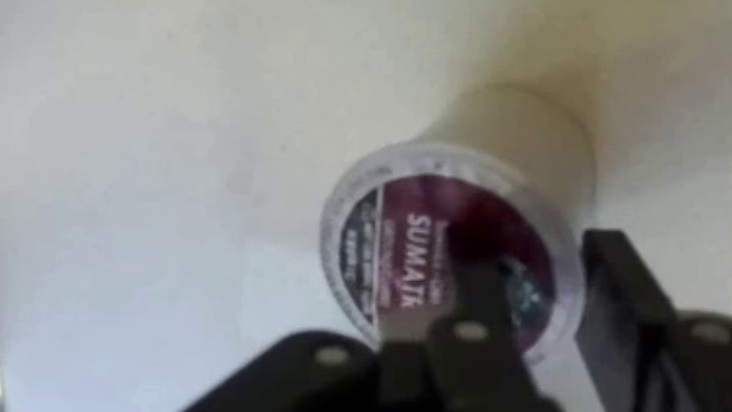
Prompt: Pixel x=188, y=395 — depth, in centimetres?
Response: Roughly 28.4 centimetres from the viewpoint.

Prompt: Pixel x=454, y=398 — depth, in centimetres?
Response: Roughly 10.7 centimetres from the viewpoint.

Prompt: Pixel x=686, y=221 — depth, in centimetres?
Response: Roughly 19.8 centimetres from the viewpoint.

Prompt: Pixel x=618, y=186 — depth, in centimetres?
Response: Roughly 20.1 centimetres from the viewpoint.

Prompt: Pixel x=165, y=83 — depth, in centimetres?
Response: Roughly 23.4 centimetres from the viewpoint.

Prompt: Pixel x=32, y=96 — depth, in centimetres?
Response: Roughly 25.4 centimetres from the viewpoint.

